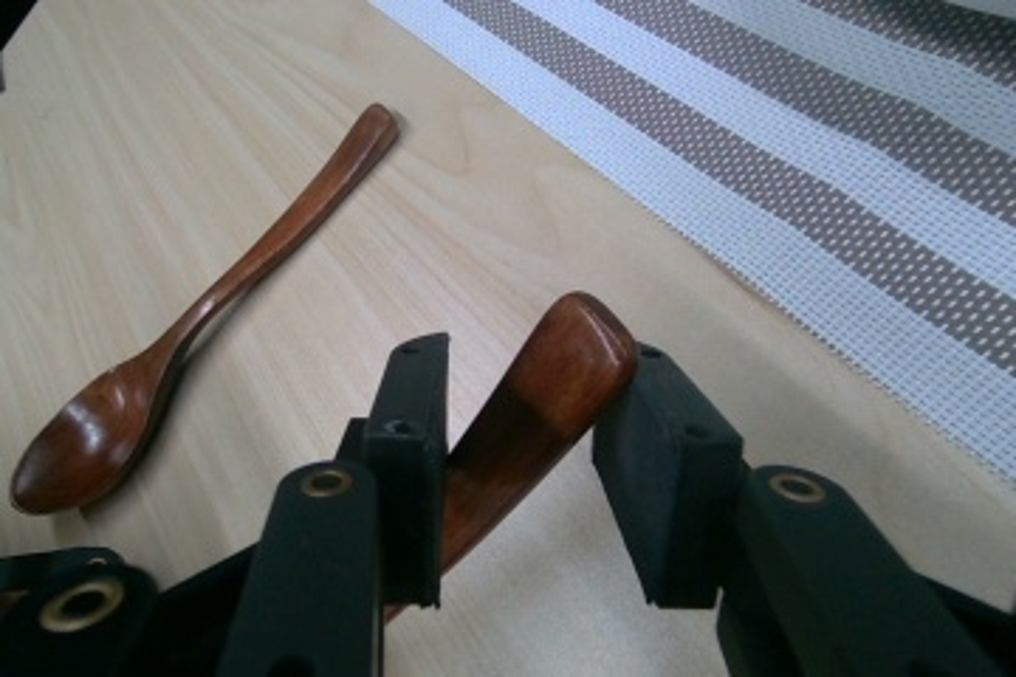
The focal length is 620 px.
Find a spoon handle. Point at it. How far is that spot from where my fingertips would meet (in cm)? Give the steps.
Where the fingertips would meet: pixel (510, 374), depth ≈ 11.2 cm
Spoon handle: pixel (368, 139), depth ≈ 19.4 cm
Forward = object depth - fingertip depth = 19.4 - 11.2 = 8.2 cm
Right of the fingertips ≈ -3.8 cm
Down from the fingertips ≈ -6.9 cm
Total distance = sqrt(forward^2 + right^2 + down^2) = sqrt(8.2^2 + (-3.8)^2 + (-6.9)^2) = 11.4 cm
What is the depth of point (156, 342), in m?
0.208
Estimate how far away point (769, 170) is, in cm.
13.8
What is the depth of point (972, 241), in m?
0.117
